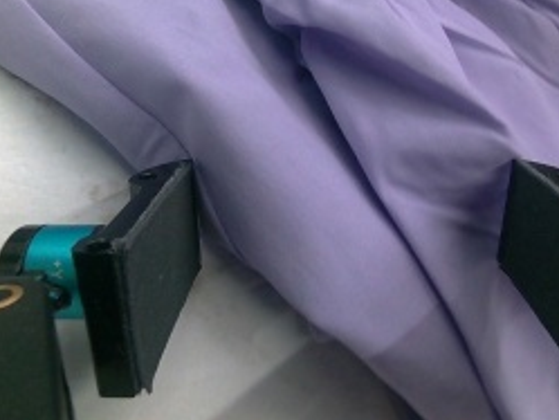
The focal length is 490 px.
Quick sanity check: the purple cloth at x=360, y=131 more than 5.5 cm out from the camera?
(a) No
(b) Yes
b

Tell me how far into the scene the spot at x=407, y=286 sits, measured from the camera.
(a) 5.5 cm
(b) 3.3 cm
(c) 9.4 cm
c

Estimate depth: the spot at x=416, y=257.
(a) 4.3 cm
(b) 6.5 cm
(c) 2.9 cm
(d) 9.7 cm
d

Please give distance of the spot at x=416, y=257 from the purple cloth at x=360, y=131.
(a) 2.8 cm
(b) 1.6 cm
a

